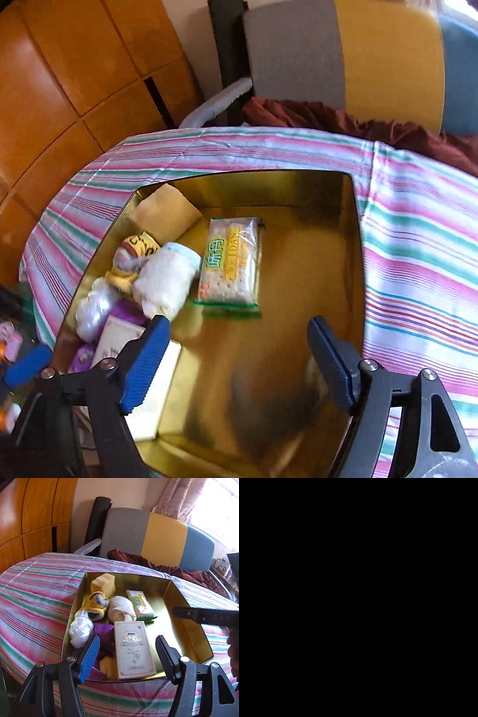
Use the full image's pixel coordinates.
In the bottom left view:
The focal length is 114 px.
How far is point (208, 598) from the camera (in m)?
0.452
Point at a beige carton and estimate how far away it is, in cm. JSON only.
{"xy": [134, 647], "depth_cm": 15.7}
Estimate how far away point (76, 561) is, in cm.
45.4
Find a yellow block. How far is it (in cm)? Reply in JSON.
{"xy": [104, 583], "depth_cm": 26.8}
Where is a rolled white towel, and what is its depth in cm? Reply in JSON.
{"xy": [120, 608], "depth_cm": 22.3}
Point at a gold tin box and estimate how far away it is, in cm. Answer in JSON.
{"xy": [178, 595], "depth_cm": 31.3}
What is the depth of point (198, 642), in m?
0.217
